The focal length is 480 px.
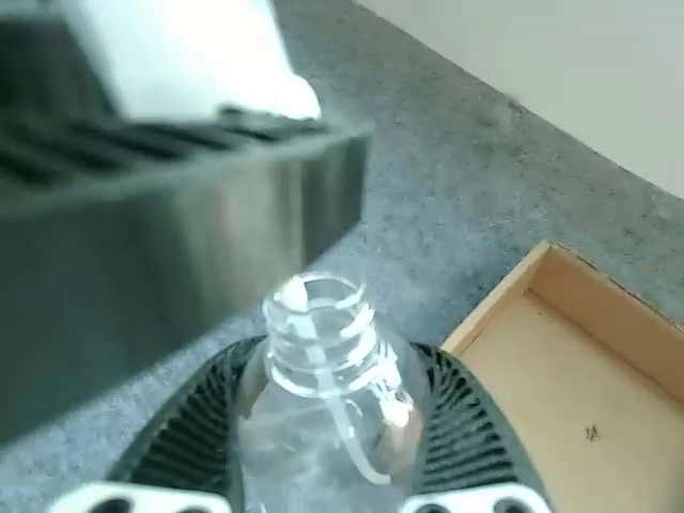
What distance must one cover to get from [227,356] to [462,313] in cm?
20.3

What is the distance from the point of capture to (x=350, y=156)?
7.6 cm

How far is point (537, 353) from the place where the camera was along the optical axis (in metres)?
0.279

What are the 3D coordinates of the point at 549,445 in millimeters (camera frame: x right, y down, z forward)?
(100, 96, 248)

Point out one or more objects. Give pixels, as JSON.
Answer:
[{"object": "open bottle", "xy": [316, 321]}]

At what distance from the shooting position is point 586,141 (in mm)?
416

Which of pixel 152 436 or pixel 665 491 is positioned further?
pixel 665 491

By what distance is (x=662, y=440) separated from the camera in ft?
0.846

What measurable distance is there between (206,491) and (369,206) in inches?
10.40

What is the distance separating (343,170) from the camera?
0.076 metres

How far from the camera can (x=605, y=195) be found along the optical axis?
14.90 inches

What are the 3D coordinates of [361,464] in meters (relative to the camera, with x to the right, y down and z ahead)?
(0.001, 0.041, 0.096)

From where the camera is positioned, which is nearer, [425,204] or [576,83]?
[425,204]

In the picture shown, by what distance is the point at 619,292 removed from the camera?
0.269 meters

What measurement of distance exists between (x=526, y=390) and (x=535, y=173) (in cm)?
18.8

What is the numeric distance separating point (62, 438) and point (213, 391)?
16.3 cm

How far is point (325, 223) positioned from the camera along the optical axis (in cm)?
7.8

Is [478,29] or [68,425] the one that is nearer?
[68,425]
